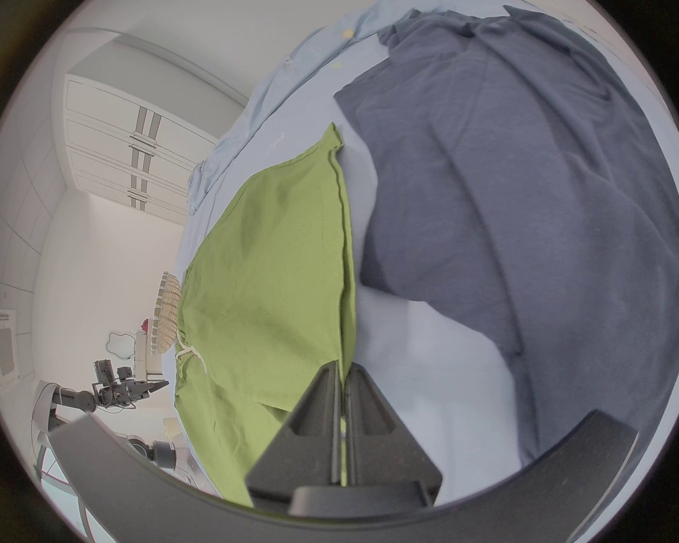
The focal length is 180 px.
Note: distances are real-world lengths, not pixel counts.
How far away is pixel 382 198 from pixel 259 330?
0.14 meters

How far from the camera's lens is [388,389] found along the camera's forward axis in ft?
0.28

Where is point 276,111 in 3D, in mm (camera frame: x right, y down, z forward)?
(-168, -426, 375)

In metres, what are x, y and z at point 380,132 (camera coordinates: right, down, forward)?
(0.034, -0.113, 0.125)

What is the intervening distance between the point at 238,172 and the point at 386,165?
1.394ft

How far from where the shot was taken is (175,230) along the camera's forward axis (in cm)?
176.9

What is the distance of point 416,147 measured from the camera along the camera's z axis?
10.1 cm

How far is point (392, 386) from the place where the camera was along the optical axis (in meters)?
0.08

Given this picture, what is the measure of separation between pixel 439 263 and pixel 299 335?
94mm

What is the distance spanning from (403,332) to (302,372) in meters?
0.07

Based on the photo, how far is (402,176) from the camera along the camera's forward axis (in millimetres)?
104

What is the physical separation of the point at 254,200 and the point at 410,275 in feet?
0.66

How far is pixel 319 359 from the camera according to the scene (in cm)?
10.1

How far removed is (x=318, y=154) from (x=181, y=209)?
222.8cm

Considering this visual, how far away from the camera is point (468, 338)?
69mm

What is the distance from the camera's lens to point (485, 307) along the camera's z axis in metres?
0.06

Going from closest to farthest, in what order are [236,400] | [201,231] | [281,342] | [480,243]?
[480,243]
[281,342]
[236,400]
[201,231]

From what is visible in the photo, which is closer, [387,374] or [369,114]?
[387,374]

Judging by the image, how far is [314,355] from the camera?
0.341ft

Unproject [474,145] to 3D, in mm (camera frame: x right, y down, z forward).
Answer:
(74, -69, 73)

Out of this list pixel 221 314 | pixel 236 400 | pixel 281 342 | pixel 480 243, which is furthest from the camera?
pixel 221 314

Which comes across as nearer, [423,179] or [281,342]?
[423,179]

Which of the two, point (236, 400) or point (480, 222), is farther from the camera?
point (236, 400)
